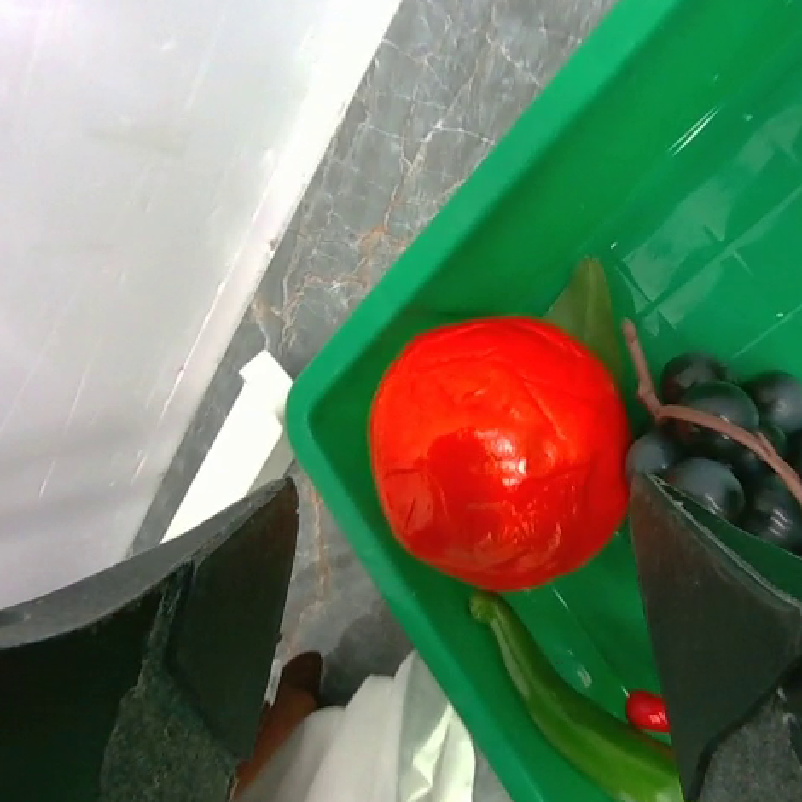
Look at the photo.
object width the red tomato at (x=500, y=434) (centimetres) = 7
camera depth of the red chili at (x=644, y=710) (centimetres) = 18
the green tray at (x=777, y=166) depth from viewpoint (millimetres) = 185
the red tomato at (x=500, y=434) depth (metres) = 0.17
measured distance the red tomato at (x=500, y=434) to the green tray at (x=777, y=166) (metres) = 0.11
